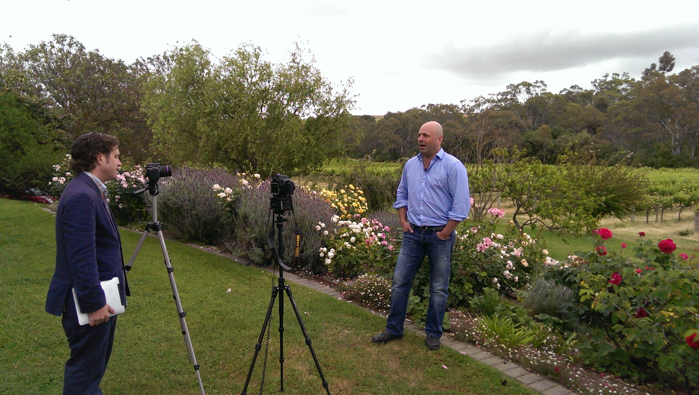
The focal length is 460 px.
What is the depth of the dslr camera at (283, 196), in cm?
313.3
